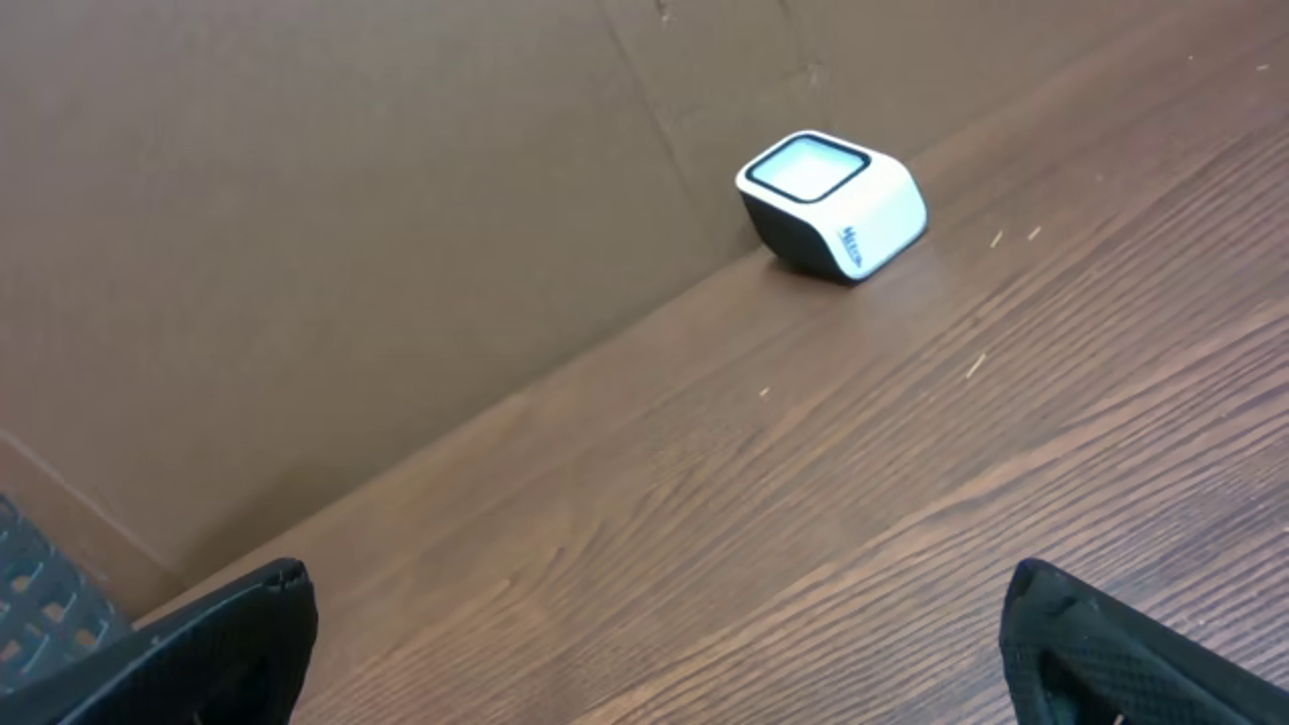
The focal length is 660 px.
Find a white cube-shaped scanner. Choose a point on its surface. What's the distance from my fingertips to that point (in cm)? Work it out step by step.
Where the fingertips would meet: pixel (641, 596), depth ~ 9.5 cm
White cube-shaped scanner: pixel (834, 202), depth ~ 47.5 cm
Forward = object depth - fingertip depth = 47.5 - 9.5 = 38.0 cm
Right of the fingertips ~ 13.7 cm
Down from the fingertips ~ -15.2 cm
Total distance = sqrt(forward**2 + right**2 + down**2) = sqrt(38.0**2 + 13.7**2 + (-15.2)**2) = 43.2 cm
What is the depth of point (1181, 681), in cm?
6.1
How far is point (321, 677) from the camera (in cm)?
42.0
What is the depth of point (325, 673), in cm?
42.2
